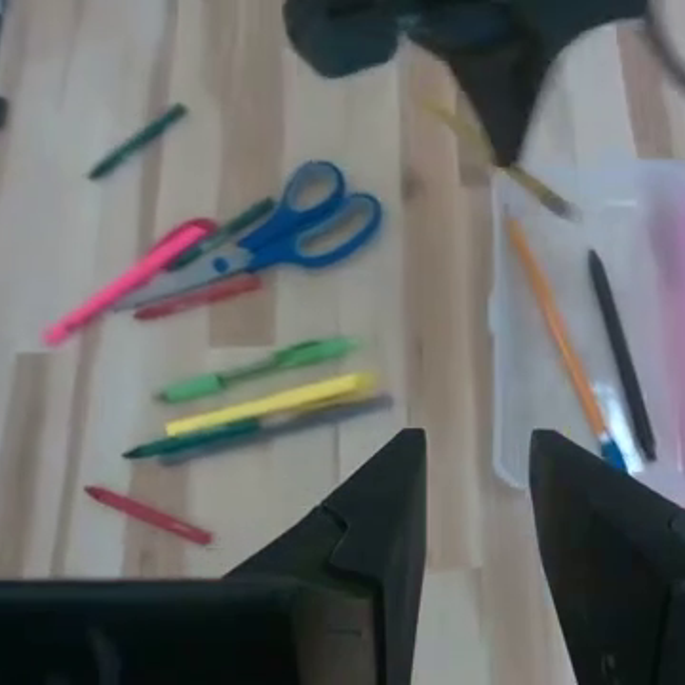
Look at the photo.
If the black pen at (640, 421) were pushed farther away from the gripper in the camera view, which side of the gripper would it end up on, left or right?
Right
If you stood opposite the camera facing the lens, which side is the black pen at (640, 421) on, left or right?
Left
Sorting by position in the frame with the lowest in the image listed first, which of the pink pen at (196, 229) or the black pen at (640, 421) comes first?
The black pen
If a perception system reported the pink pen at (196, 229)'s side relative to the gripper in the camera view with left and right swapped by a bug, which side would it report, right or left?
Right
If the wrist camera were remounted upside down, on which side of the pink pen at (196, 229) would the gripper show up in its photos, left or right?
Left
